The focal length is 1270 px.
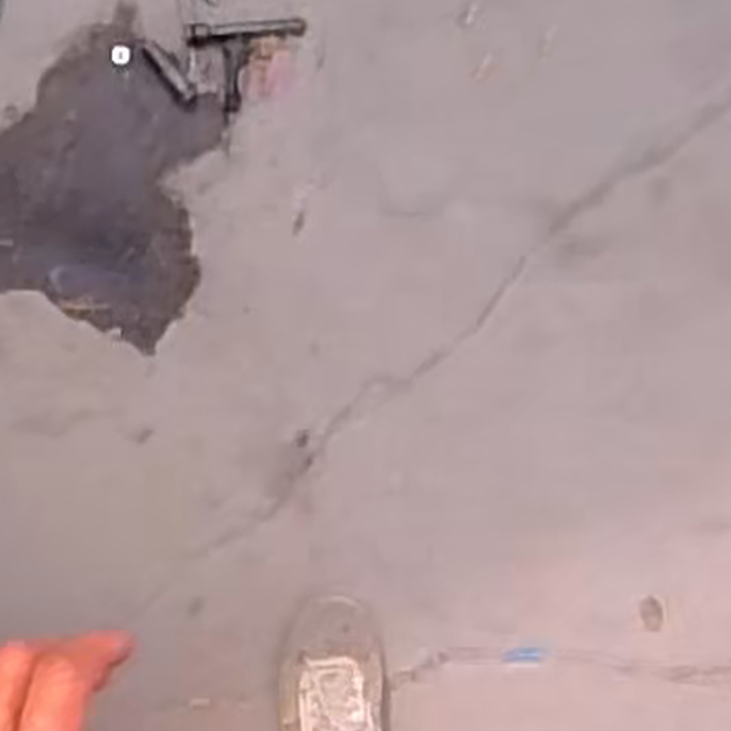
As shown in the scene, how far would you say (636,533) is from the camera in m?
1.398

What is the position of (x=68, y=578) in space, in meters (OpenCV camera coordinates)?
(-0.313, 0.226, 1.308)

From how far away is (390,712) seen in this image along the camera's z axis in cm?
134.7

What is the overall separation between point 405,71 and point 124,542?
583 mm

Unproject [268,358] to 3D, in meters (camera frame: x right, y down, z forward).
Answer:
(-0.106, -0.007, 1.368)

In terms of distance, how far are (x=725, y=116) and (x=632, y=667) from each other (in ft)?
1.928

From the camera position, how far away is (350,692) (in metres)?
1.297

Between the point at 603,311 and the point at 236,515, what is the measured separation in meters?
0.448

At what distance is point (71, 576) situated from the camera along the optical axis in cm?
130.9

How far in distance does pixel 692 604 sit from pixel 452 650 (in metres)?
0.255

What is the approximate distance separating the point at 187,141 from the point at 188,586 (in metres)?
0.478

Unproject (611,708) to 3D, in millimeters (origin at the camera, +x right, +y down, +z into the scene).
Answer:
(257, 366, 1393)

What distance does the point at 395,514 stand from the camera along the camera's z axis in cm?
136.7

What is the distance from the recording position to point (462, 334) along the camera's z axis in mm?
1391

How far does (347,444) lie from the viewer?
1.367 metres

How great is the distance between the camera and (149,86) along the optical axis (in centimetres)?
136.6

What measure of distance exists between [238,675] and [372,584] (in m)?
0.171

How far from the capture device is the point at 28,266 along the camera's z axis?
4.449 ft
